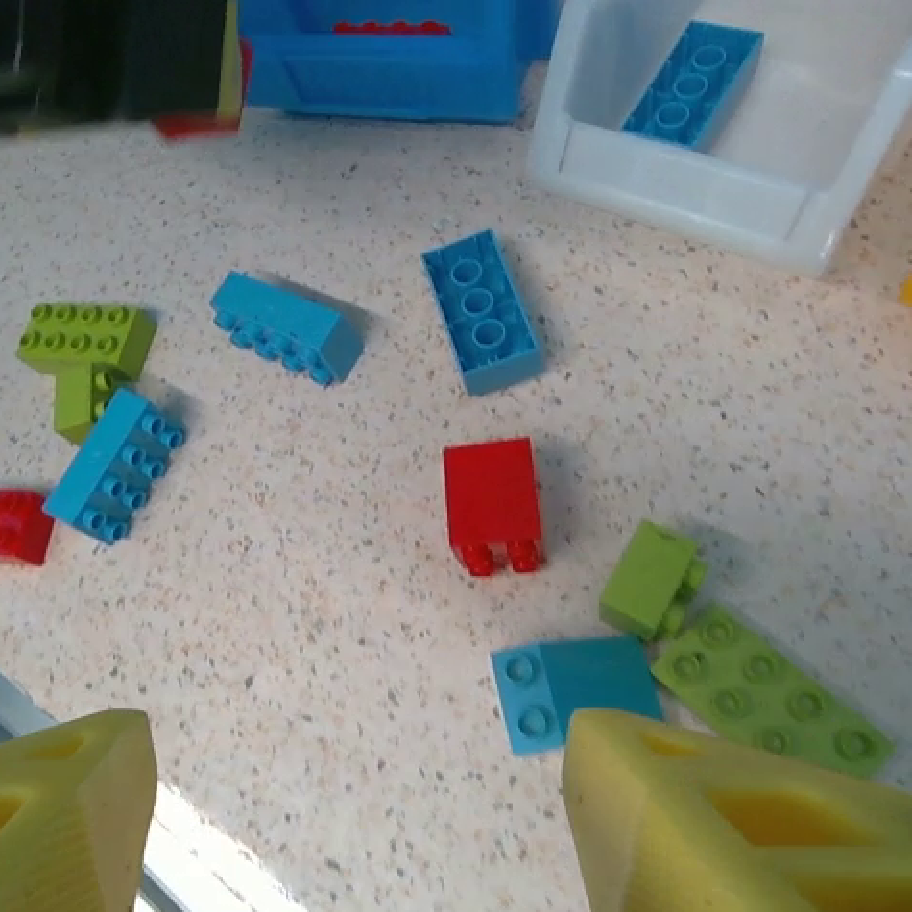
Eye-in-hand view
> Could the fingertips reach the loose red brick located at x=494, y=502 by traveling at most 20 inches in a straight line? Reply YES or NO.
YES.
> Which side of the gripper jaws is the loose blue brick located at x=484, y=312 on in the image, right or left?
Right.
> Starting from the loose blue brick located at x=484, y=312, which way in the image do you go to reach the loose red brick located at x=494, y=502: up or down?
Down.
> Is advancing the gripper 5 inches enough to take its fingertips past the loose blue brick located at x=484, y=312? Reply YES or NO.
NO.
